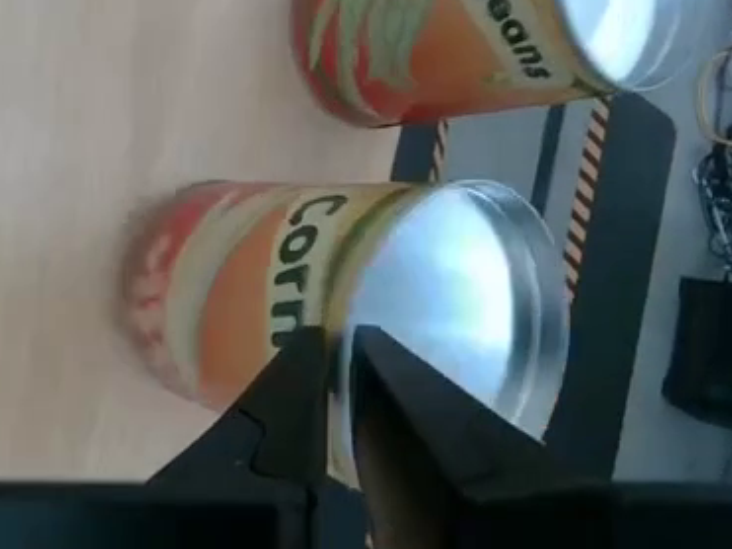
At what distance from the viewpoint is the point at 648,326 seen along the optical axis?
2344 millimetres

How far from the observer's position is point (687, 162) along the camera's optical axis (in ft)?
7.917

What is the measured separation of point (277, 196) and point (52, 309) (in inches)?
2.85

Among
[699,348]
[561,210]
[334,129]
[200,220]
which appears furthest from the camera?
[699,348]

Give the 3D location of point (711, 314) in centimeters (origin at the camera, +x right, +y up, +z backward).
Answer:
(119.6, -13.8, -243.1)

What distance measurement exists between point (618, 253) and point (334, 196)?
2.195 metres

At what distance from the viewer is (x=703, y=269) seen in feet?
8.367

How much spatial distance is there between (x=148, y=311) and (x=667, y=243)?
2.461 metres

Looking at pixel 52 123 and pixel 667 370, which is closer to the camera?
pixel 52 123

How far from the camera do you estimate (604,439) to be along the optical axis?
2249 mm

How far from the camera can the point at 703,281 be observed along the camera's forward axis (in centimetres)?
247.1

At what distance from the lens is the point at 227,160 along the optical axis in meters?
0.196

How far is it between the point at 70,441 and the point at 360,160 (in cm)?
13.2

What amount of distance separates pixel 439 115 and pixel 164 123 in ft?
0.272

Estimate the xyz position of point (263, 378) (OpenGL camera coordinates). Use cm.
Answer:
(-1.3, -1.3, -8.2)

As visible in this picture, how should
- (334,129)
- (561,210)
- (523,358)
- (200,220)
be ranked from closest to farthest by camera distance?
(523,358) → (200,220) → (334,129) → (561,210)

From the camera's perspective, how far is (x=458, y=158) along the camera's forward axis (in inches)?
65.31

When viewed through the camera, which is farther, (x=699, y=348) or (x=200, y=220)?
(x=699, y=348)

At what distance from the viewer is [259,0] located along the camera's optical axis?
0.198 meters

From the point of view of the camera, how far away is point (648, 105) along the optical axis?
7.250 feet

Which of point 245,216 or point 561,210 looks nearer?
point 245,216

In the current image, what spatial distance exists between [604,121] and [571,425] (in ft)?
3.111

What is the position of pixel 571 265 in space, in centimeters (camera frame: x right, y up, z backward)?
(60.5, 3.0, -202.6)
